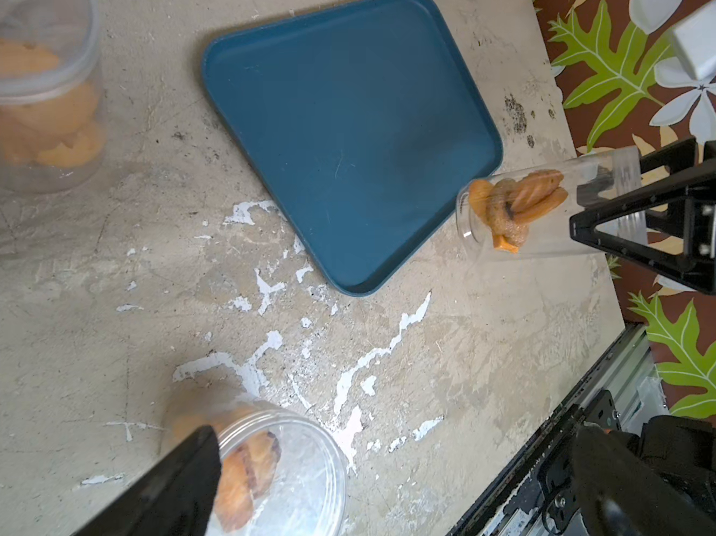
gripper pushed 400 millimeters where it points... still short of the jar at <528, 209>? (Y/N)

N

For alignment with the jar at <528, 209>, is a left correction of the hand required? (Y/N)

N

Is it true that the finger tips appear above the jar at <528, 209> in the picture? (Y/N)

N

